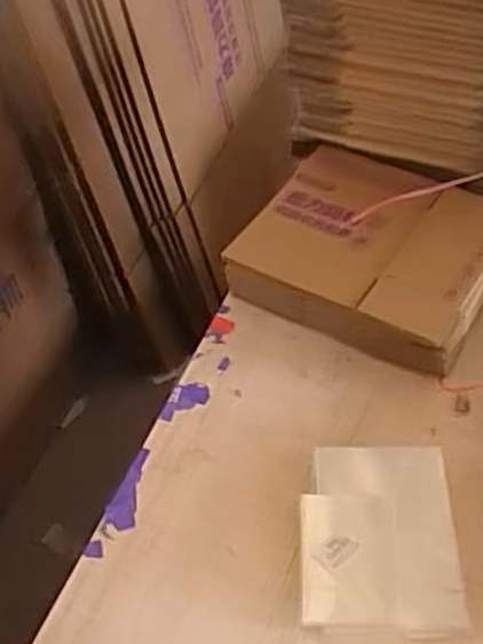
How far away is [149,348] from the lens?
1.597 meters

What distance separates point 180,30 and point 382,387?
88.5 centimetres

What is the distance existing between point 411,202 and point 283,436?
279mm

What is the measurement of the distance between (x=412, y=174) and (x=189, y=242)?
0.736 m

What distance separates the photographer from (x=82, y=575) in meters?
0.625

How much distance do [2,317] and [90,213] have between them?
0.222m

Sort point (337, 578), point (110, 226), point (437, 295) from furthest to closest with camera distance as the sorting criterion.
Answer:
point (110, 226)
point (437, 295)
point (337, 578)

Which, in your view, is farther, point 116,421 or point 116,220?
point 116,421

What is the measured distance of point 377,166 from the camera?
0.855m

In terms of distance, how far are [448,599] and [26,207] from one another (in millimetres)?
938

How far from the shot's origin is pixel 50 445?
1.613 metres

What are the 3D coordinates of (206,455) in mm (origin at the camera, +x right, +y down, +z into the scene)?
(-29, 115, 686)

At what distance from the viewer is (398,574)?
0.591 metres

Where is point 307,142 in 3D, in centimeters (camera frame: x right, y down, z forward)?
(7.3, -19.2, 87.5)

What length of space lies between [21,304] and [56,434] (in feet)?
1.220

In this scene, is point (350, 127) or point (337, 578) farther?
point (350, 127)

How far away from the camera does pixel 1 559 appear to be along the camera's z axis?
1438 mm

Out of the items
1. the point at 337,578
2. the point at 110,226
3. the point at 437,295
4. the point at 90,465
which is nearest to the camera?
the point at 337,578

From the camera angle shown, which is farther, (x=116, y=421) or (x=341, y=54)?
(x=116, y=421)

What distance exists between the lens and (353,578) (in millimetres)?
593

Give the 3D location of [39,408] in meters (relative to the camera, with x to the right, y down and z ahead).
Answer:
(-0.383, 0.169, 1.580)

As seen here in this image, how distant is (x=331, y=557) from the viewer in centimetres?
60.4

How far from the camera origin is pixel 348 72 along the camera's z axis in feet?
2.555
